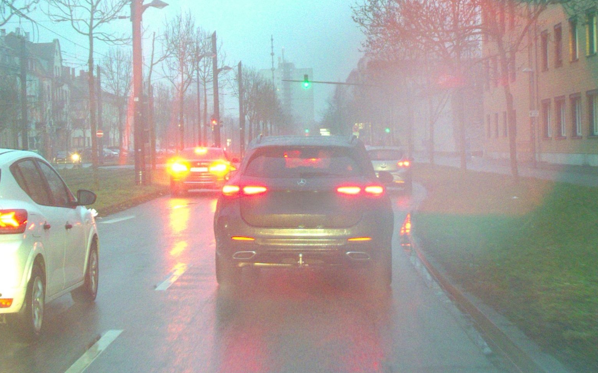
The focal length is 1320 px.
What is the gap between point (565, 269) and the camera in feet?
46.2

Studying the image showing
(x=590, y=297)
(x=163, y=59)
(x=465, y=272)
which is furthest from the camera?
(x=163, y=59)

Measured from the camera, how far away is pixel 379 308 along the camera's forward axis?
12.8 meters

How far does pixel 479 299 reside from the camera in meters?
12.7

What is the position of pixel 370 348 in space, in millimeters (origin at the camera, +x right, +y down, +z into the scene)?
(686, 1557, 12776)

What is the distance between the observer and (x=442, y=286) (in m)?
12.9

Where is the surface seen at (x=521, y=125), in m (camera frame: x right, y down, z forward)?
(6.32, -1.72, 37.45)

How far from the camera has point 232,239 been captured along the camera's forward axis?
12.9 metres

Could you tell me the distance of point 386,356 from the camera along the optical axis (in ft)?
42.0

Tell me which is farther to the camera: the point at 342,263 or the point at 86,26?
the point at 86,26

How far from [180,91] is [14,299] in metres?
4.22

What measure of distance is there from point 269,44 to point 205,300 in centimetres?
256

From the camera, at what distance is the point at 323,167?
42.4 feet

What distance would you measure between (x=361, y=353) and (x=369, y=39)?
3.02 meters

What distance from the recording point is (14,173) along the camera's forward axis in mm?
9290

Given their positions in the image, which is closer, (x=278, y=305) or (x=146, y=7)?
(x=278, y=305)

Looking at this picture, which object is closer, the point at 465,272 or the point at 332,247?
the point at 332,247

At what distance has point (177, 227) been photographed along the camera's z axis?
42.3 ft

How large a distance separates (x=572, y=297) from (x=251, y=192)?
10.6 ft

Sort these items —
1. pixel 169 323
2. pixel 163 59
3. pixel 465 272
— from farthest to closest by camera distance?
pixel 163 59
pixel 465 272
pixel 169 323

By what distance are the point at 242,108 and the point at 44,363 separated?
14.6 feet

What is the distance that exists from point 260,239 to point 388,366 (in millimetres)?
1738

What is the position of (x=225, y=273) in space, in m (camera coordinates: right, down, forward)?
(-0.72, 0.85, 12.95)
